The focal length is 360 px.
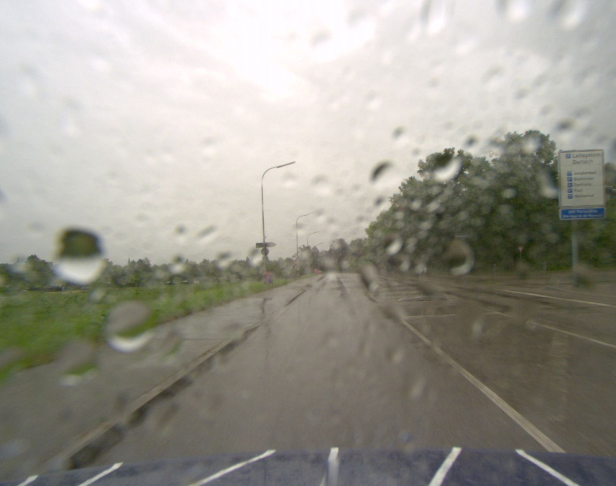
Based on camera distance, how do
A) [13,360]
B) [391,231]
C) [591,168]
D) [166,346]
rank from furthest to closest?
[391,231] > [591,168] > [166,346] > [13,360]

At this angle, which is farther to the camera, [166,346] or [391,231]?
[391,231]

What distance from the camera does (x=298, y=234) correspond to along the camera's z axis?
49.0m

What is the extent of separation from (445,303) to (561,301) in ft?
13.2

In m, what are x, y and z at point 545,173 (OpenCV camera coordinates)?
(24.96, -7.27, 36.42)

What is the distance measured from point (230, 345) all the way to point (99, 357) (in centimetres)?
228

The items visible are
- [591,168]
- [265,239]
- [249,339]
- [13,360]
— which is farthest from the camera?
[265,239]

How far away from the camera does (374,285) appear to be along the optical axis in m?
27.9

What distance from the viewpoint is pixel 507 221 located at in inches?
1616

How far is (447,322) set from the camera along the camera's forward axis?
9498 millimetres

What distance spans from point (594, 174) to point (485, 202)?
24.4 meters

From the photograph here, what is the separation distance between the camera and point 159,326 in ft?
31.3

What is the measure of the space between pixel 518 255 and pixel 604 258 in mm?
8334

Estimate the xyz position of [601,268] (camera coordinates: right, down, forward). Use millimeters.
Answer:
(28911, 2549, 33213)

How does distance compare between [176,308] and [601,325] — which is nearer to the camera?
[601,325]

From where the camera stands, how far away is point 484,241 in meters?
46.2

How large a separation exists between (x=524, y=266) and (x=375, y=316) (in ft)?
119

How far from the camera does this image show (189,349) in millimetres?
7189

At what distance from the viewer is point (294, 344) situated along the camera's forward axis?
7.64 metres

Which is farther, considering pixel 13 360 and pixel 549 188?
pixel 549 188

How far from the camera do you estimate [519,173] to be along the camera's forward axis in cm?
3700

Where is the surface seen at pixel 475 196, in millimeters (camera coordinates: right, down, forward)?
(19871, -5455, 41565)

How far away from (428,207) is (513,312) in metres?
46.3
